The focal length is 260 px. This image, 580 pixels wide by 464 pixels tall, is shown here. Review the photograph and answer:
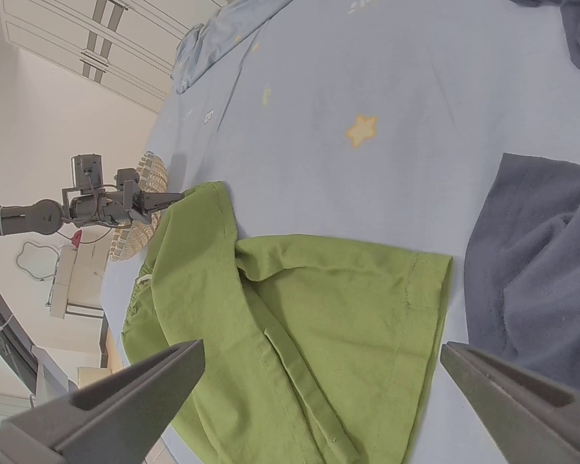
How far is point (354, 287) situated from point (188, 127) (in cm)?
65.4

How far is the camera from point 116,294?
2.507 feet

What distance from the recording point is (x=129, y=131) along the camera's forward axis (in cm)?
228.4

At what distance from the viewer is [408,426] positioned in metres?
0.13

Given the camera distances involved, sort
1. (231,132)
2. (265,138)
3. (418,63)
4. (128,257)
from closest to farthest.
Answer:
(418,63), (265,138), (231,132), (128,257)

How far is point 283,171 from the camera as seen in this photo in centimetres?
28.6

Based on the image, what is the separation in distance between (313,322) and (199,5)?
151.8 centimetres

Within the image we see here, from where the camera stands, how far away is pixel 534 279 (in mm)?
88

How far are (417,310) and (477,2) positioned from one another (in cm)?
28.9

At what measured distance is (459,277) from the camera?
0.13m

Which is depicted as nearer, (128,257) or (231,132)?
(231,132)

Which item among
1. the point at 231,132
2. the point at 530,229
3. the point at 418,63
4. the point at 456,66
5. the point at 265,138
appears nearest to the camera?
the point at 530,229

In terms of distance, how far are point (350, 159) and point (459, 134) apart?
0.10m

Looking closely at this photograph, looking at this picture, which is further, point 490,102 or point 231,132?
point 231,132

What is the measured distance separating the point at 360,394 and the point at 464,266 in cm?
10.7

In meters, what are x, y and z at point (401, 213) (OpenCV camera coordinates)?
(0.078, -0.012, 0.173)

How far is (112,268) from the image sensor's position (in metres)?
0.92

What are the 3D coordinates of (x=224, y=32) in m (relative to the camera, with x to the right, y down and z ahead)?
(-0.215, -0.602, 0.667)

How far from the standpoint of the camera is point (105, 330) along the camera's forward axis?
2.86 m

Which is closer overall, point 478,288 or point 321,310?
point 478,288

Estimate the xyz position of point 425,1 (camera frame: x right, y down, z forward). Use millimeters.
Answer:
(145, -257, 203)

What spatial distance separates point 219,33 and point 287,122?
2.165 ft

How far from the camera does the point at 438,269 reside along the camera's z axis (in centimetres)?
13.5
